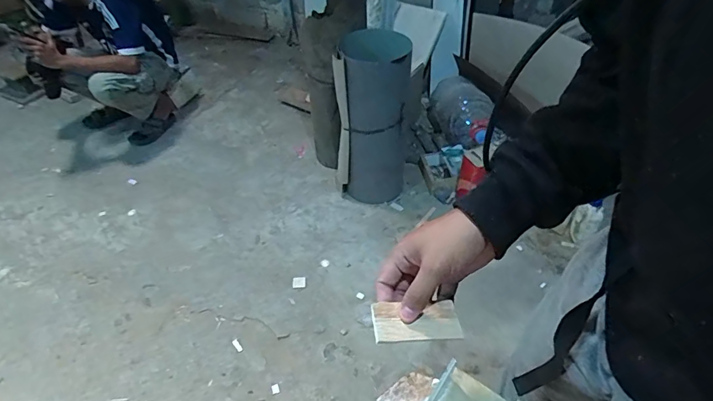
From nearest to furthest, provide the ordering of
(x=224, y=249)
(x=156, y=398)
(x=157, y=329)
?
(x=156, y=398), (x=157, y=329), (x=224, y=249)

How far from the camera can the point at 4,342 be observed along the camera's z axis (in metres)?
1.447

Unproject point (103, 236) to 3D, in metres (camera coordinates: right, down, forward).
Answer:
(-1.061, 0.152, 1.792)

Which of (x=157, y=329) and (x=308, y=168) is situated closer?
(x=157, y=329)

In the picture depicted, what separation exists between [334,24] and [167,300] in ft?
3.790

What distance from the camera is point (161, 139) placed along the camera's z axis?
7.428ft

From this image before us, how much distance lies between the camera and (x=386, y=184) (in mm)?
1885

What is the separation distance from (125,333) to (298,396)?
645 mm

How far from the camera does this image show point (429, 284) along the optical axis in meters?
0.382

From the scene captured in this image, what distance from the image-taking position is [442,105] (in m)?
2.004

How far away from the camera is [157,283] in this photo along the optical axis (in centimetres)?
158.2

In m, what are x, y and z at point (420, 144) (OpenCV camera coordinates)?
(0.303, -0.264, 2.028)

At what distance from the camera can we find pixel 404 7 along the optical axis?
2026 mm

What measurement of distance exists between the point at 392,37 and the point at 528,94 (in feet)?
3.799

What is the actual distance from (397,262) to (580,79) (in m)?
0.247

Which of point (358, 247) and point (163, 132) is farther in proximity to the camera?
point (163, 132)

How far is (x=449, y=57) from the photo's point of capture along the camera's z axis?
2.081m

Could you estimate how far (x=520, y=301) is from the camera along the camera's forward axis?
4.510ft

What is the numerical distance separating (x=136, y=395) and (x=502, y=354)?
111.0cm

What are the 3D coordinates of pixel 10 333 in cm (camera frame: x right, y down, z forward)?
(-119.8, 46.0, 148.0)

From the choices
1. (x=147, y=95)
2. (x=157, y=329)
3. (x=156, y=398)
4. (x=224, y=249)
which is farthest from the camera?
(x=147, y=95)

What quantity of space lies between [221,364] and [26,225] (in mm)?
1242

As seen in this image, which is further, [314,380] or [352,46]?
[352,46]
